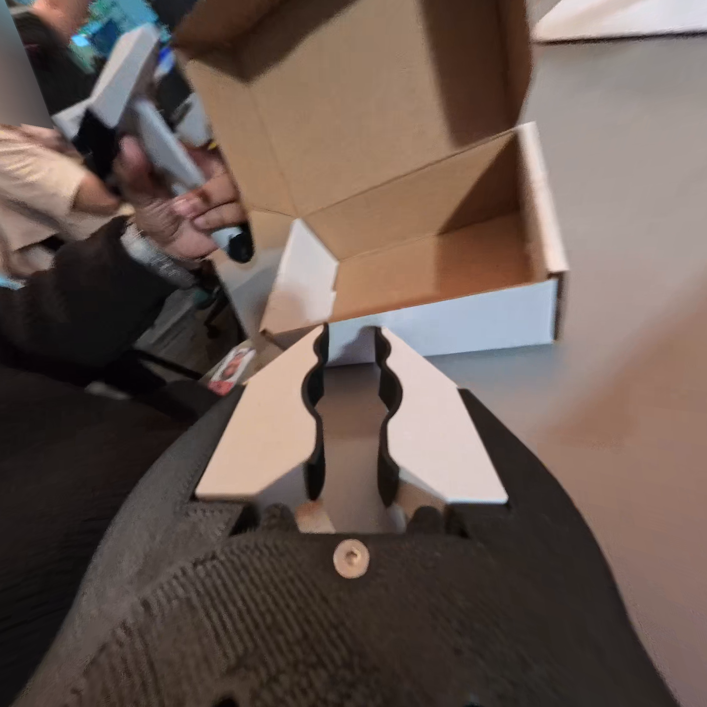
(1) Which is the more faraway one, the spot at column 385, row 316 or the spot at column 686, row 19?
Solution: spot at column 686, row 19
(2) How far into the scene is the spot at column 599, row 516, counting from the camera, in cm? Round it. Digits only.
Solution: 12
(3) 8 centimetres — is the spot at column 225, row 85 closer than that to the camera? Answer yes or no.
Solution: No.
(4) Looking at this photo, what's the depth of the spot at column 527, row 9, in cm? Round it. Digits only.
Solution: 12
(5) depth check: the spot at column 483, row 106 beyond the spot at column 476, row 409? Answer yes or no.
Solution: Yes.
